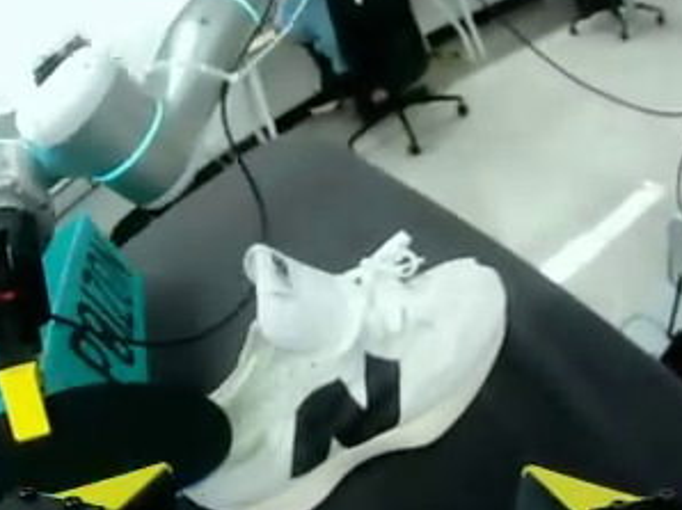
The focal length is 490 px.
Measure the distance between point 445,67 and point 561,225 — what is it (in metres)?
1.92

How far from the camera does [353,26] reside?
1.97m

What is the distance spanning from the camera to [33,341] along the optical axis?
0.26 meters

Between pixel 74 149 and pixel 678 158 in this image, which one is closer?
pixel 74 149

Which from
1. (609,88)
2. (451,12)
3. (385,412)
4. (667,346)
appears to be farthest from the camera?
(451,12)

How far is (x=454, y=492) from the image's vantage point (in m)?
0.29

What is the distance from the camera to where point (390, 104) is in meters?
2.50

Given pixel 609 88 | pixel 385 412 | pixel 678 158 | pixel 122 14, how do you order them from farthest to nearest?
pixel 122 14
pixel 609 88
pixel 678 158
pixel 385 412

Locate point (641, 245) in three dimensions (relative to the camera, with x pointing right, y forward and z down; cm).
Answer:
(93.1, 129.3, -4.3)

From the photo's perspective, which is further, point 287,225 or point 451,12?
point 451,12

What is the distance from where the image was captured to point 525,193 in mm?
1729

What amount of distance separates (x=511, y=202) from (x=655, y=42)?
168.2 centimetres

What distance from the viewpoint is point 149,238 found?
88.1 cm

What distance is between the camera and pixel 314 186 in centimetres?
72.2

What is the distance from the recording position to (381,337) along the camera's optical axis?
323mm

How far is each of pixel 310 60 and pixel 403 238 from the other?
310.2cm

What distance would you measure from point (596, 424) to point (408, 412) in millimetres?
132

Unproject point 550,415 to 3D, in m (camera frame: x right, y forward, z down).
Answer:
(0.146, 0.301, 0.110)

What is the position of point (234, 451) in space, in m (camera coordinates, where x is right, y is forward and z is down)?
(-0.072, 0.300, 0.131)

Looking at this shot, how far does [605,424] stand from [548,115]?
2.12m

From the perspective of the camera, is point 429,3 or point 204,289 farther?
point 429,3

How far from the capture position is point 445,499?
28.9 cm

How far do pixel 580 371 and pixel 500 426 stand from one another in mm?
72
